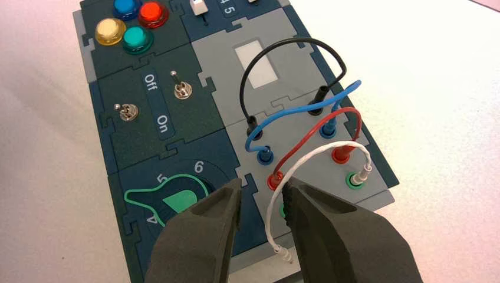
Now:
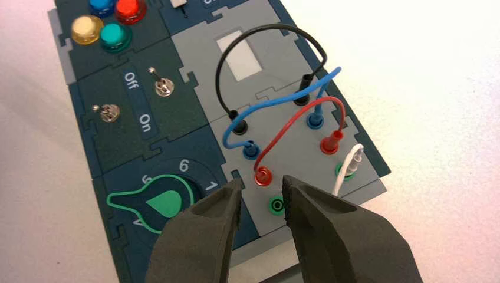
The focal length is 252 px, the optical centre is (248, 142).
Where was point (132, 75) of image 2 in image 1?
[152, 77]
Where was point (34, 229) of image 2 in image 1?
[41, 223]
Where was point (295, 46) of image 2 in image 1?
[310, 58]
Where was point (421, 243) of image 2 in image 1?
[424, 256]
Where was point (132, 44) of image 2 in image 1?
[153, 48]
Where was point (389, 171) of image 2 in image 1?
[397, 182]
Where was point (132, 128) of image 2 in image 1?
[150, 128]
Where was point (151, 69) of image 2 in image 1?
[173, 73]
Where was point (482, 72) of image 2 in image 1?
[485, 93]
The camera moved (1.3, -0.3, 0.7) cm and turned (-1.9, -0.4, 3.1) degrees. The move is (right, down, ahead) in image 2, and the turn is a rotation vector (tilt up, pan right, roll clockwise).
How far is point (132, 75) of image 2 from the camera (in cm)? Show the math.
Same point in image 1: (152, 77)
Lens distortion: small
Without the rotation = (152, 77) rotated by (1.9, 0.4, -3.1) degrees = (150, 73)
Parallax in x = 150 - 132 = 18 px
Pixels from centre = 150 - 248 = -98 px
Depth = (focal length · move right - pixels from centre · move ahead) / parallax = (252 · 1.3 - (-98) · 0.7) / 18 = (327.6 - (-68.6)) / 18 = 396.2 / 18 = 22.0 cm
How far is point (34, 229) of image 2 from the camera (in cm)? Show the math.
Same point in image 1: (41, 223)
Lens distortion: small
Without the rotation = (41, 223) rotated by (1.9, 0.4, -3.1) degrees = (50, 224)
Parallax in x = 50 - 34 = 16 px
Pixels from centre = 50 - 248 = -198 px
Depth = (focal length · move right - pixels from centre · move ahead) / parallax = (252 · 1.3 - (-198) · 0.7) / 16 = (327.6 - (-138.6)) / 16 = 466.2 / 16 = 29.1 cm
